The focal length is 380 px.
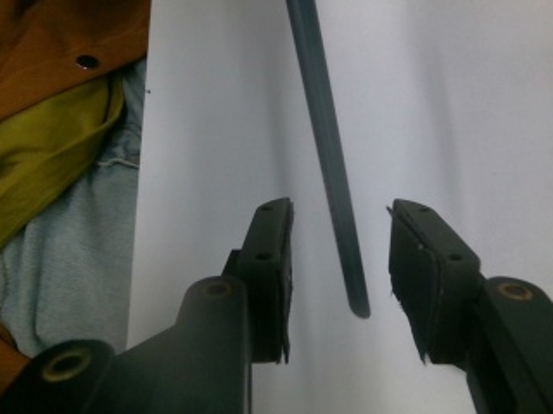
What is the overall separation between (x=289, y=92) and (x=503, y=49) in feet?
0.36

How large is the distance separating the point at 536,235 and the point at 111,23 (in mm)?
342

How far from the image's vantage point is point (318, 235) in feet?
0.60

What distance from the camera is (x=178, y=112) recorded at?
0.20 m

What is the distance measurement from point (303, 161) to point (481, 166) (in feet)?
0.28

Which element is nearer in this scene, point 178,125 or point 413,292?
point 413,292

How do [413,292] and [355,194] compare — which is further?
[355,194]

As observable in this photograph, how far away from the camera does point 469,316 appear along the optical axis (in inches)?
2.78

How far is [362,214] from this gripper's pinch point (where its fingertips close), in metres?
0.07

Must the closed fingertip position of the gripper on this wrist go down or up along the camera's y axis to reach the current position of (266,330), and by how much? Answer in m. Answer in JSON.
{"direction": "down", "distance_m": 0.018}

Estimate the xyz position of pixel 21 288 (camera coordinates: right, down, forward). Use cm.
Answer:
(-16.7, 5.4, 26.0)

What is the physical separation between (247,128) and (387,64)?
79 millimetres

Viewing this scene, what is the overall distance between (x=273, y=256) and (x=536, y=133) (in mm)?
160

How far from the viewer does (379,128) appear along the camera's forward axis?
0.18m

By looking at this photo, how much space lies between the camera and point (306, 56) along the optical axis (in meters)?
0.10

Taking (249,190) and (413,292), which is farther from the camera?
(249,190)

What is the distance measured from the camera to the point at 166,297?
19.3 centimetres

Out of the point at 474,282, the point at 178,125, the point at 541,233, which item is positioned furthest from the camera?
the point at 178,125

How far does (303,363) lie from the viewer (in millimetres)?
176

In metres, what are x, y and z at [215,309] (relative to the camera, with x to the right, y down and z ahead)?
(-0.011, 0.018, 0.068)

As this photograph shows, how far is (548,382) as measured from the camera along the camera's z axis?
46 millimetres

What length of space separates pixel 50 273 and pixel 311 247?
187 mm

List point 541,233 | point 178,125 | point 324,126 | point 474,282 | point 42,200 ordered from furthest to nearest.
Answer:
point 42,200 > point 178,125 > point 541,233 > point 324,126 > point 474,282

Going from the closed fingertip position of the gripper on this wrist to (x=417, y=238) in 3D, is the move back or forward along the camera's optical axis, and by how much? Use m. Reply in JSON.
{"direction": "back", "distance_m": 0.028}

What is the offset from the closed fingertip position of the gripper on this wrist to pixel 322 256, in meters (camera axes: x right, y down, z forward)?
(0.004, 0.016, 0.069)

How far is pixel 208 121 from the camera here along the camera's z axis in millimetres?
200

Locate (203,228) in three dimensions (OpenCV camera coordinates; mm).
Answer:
(-37, 11, 193)
